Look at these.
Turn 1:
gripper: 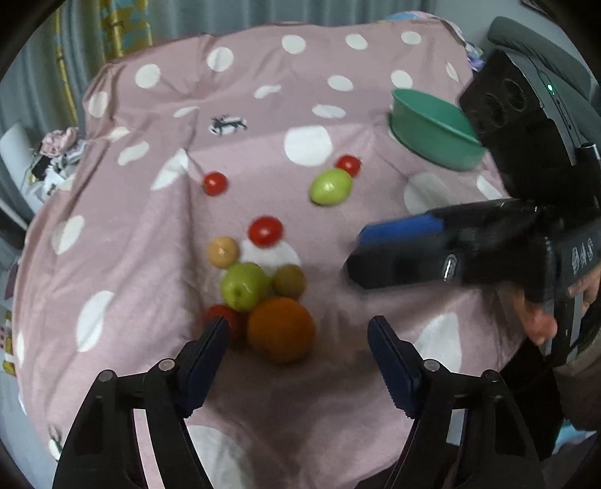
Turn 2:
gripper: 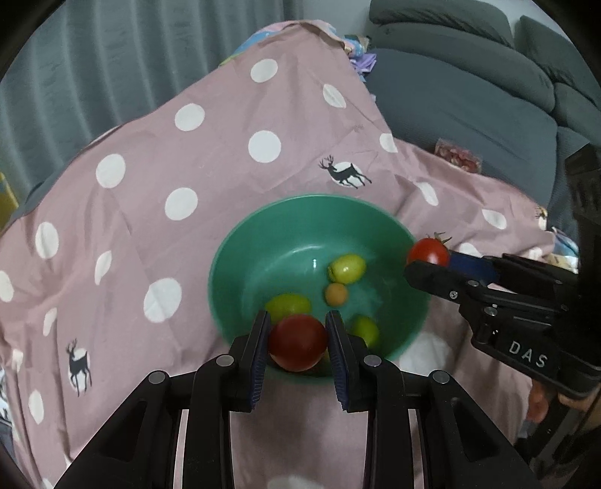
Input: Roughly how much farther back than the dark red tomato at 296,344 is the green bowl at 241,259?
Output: 150mm
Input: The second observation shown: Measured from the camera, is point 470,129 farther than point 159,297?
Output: yes
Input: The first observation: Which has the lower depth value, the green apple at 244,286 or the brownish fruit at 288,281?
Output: the green apple
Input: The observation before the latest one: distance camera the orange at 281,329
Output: 125mm
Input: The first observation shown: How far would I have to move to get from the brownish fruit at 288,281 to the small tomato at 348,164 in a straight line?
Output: 167mm
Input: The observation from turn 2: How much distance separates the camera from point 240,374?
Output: 73mm
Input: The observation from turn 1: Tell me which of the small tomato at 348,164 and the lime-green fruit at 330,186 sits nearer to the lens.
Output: the lime-green fruit
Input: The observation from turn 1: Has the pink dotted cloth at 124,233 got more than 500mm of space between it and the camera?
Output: no
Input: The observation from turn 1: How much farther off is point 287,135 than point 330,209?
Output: 45mm
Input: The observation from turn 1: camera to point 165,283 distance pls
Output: 148mm
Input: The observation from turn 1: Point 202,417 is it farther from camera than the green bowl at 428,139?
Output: no
